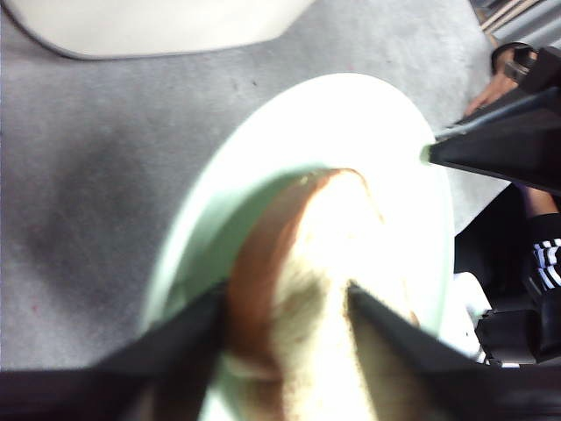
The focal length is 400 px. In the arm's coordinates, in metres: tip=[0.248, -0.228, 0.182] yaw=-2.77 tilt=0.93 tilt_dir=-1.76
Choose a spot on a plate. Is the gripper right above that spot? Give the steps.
Plate: at (351, 123)
Where the gripper would land: (286, 291)
Error right in the image ~ 0.031 m
Error up in the image ~ 0.076 m
Image right, in the arm's axes = (cos(yaw), sin(yaw)) = (cos(-2.77), sin(-2.77)) = (-0.932, -0.363)
Image up, in the arm's axes = (-sin(yaw), cos(yaw)) = (0.363, -0.932)
Move = error right * image right + error up * image up = 0.031 * (-0.932, -0.363) + 0.076 * (0.363, -0.932) = (-0.001, -0.082) m
Target = tip + move = (0.248, -0.228) + (-0.001, -0.082) = (0.247, -0.310) m
Length of the move = sqrt((-0.001)**2 + (-0.082)**2) = 0.082 m
Lined up (within 0.02 m)? 0.082 >= 0.02, so no
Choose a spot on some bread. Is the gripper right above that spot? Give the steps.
Bread: at (324, 254)
Where the gripper would land: (286, 291)
Error right in the image ~ 0.004 m
Error up in the image ~ 0.010 m
Image right, in the arm's axes = (cos(yaw), sin(yaw)) = (cos(-2.77), sin(-2.77)) = (-0.932, -0.363)
Image up, in the arm's axes = (-sin(yaw), cos(yaw)) = (0.363, -0.932)
Move = error right * image right + error up * image up = 0.004 * (-0.932, -0.363) + 0.010 * (0.363, -0.932) = (0.000, -0.011) m
Target = tip + move = (0.248, -0.228) + (0.000, -0.011) = (0.248, -0.239) m
Length of the move = sqrt(0.000**2 + (-0.011)**2) = 0.011 m
Lined up (within 0.02 m)? 0.011 < 0.02, so yes
